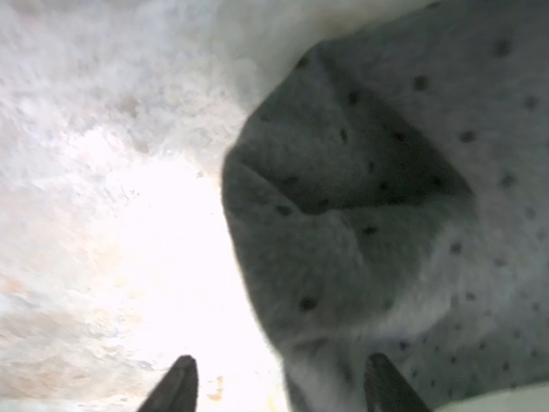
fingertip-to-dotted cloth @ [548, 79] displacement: Right: 9.6 cm, up: 7.7 cm and forward: 4.8 cm.
